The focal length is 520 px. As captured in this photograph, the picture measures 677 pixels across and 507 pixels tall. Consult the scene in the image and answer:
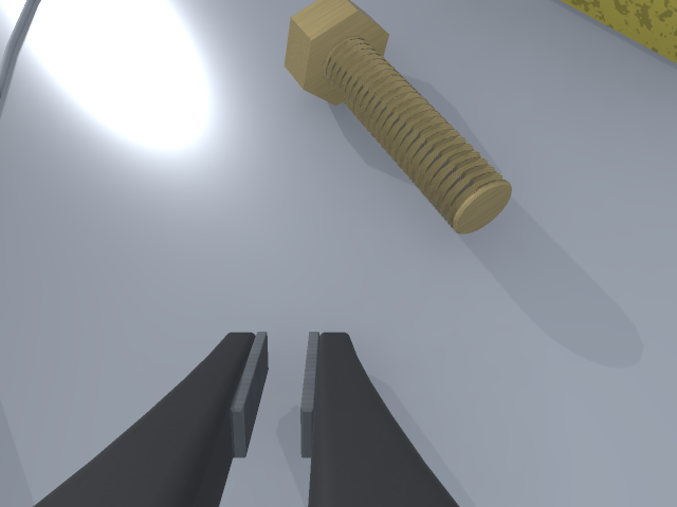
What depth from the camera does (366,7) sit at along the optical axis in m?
0.17

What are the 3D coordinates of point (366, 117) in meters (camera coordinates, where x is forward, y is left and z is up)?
(0.130, -0.007, 0.034)

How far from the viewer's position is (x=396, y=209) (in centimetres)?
13.4

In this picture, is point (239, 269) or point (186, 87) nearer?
point (239, 269)

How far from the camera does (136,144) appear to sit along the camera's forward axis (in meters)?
0.17

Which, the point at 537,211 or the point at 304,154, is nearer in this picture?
the point at 537,211

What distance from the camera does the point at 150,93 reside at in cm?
18.0

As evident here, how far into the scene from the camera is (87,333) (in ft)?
0.46

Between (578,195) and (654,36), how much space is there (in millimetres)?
47

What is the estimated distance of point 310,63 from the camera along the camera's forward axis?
13.9 centimetres

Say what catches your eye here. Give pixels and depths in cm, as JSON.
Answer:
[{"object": "bolt", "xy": [392, 111], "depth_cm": 12.3}]

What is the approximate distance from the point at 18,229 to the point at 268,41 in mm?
103

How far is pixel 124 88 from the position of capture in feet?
0.61

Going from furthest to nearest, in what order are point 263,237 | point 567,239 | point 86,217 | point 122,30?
point 122,30
point 86,217
point 263,237
point 567,239

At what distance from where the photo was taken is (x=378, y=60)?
0.436ft

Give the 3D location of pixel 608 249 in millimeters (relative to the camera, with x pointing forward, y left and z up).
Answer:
(115, -60, 1)

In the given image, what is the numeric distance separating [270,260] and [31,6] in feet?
0.60

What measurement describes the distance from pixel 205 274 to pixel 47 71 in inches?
4.96
